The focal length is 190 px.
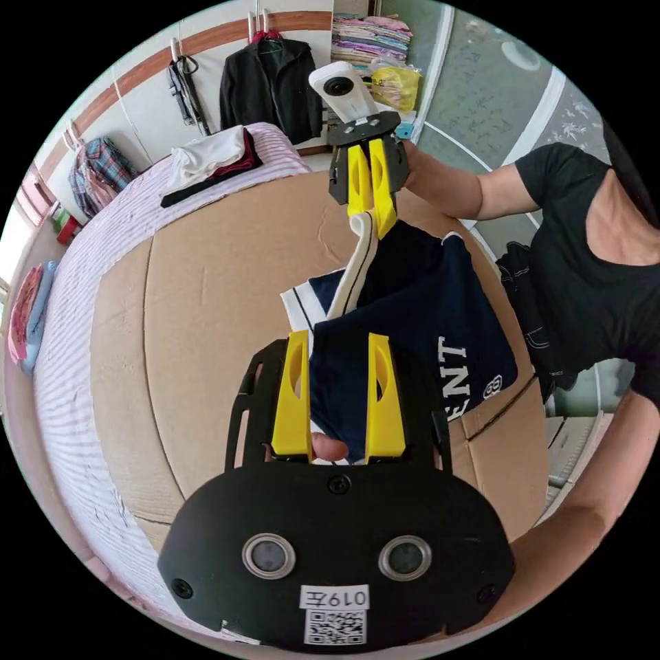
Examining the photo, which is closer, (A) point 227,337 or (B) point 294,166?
(A) point 227,337

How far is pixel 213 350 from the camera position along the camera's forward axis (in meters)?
0.315

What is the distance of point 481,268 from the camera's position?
0.391 meters

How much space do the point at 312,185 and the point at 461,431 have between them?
0.667m

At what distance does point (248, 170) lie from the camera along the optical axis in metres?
0.462

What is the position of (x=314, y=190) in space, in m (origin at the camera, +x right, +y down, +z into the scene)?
(-0.054, -0.386, 0.429)

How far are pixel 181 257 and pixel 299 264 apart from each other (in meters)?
0.316

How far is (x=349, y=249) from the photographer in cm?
37.5

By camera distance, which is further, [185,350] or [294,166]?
[294,166]

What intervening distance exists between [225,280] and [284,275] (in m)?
0.128

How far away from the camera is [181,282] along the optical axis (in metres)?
0.350

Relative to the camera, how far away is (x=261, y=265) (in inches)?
14.25

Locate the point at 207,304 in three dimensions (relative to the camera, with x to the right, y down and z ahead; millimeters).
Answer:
(-256, -63, 338)

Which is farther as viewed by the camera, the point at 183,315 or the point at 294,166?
the point at 294,166

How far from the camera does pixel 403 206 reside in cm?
42.6

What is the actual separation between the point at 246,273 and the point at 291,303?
139 mm

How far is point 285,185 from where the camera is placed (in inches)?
17.10

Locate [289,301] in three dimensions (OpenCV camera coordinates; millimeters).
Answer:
(-76, -56, 313)

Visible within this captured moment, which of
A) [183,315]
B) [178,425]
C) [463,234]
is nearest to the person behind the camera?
[178,425]

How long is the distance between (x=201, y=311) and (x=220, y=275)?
85 millimetres

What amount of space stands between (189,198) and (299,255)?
0.511 meters

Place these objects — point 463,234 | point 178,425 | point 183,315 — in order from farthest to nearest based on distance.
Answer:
point 463,234 → point 183,315 → point 178,425

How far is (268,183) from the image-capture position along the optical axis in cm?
43.8
